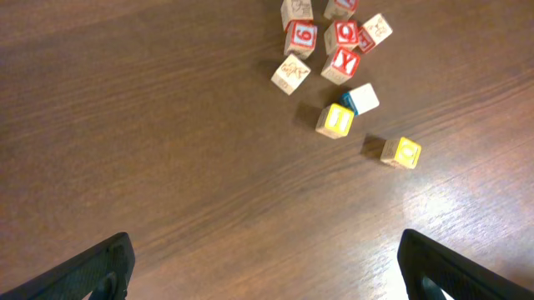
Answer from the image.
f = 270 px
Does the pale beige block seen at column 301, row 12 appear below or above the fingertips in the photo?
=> The pale beige block seen at column 301, row 12 appears above the fingertips in the photo.
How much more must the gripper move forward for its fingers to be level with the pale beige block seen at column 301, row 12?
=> It's 28.9 cm.
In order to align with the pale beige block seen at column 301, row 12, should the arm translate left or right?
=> Looks like right.
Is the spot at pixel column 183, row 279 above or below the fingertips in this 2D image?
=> In the 2D image, the spot at pixel column 183, row 279 is below the fingertips.
